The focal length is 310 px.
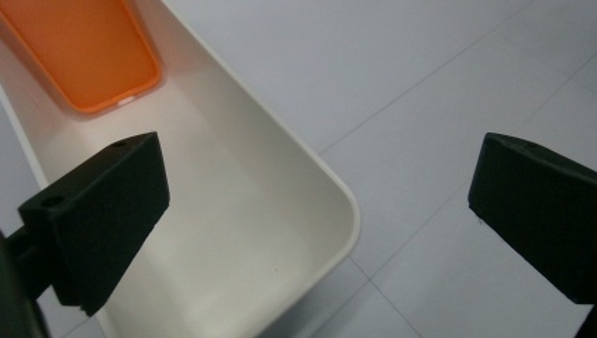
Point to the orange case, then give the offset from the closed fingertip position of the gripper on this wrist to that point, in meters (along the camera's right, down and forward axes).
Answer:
[88,52], offset (-0.162, -0.083, 0.119)

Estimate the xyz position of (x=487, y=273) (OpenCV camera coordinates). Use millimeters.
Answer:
(131, 72, 209)

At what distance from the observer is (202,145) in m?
0.24

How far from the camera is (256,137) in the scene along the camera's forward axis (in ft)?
0.58

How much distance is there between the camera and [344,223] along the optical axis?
0.431 ft

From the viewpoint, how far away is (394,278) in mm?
203

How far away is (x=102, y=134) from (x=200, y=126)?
0.07 m

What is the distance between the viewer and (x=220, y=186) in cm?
22.4

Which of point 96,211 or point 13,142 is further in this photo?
point 13,142

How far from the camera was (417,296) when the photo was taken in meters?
0.20

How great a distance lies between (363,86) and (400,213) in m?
0.12

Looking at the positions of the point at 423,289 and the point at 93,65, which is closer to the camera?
the point at 423,289

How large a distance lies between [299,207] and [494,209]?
119 millimetres

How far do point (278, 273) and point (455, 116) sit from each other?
8.22 inches

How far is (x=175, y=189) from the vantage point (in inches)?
8.65

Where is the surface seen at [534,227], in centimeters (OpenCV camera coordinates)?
(5.4, 1.3, 7.0)

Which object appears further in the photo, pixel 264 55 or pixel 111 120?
pixel 264 55

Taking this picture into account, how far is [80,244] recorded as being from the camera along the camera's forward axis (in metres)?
0.06
